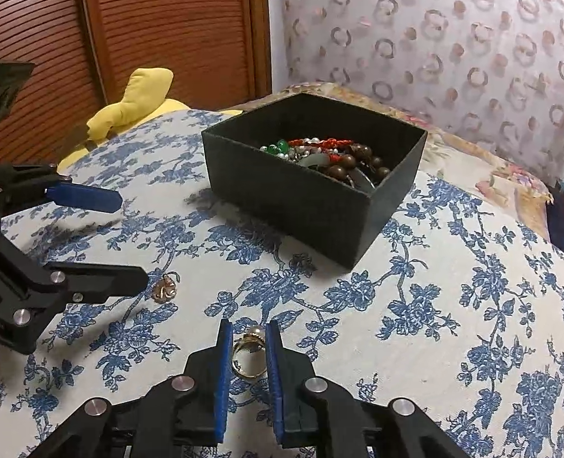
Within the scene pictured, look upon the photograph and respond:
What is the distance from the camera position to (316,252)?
18.1 cm

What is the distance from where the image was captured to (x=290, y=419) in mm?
63

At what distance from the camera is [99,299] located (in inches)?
4.32

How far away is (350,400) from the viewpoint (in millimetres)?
66

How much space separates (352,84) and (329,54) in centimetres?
28.0

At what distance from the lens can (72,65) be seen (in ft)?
1.829

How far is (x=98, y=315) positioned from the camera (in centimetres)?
14.1

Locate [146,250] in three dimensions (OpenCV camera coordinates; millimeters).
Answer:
(-94, 14, 181)

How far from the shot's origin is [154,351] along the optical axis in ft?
0.420

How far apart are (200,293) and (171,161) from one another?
0.572ft

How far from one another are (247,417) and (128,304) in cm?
9.7

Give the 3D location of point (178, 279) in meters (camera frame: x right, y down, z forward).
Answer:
(-0.063, 0.030, 0.164)

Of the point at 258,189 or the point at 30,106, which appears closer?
the point at 258,189

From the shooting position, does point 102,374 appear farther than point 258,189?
No

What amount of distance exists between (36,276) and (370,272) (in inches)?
7.02

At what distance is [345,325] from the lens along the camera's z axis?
14.3 centimetres

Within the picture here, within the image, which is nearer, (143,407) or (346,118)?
(143,407)
